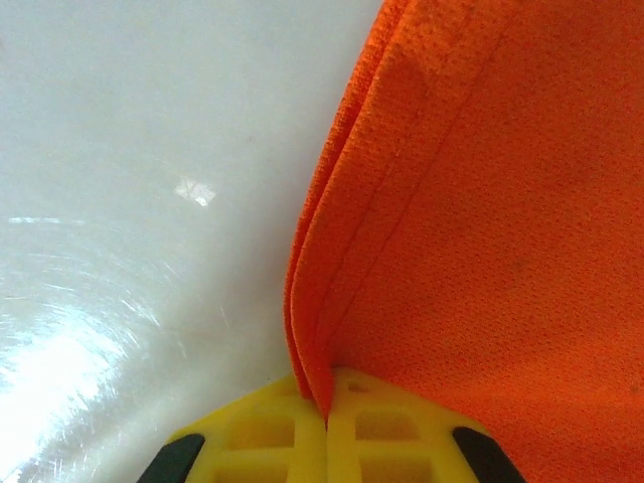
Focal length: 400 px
The photo places the doubled orange hem located at (322, 333) at a depth of 81 millimeters.
From where the picture was taken, the surface at (194, 367) is about 91 millimeters away.
The direct distance between the surface at (384, 431) and the surface at (32, 190) works out to 78 millimeters.
In the real scene, the surface at (240, 340) and the doubled orange hem located at (322, 333) are separated by 19 millimeters, point to point.
The actual distance between the surface at (338, 231) and the surface at (625, 88) is close to 51 millimeters.
The distance from the surface at (202, 275) to the surface at (194, 367) is 26 millimeters.
Looking at the surface at (625, 88) and the surface at (240, 340), the camera sits closer to the surface at (625, 88).
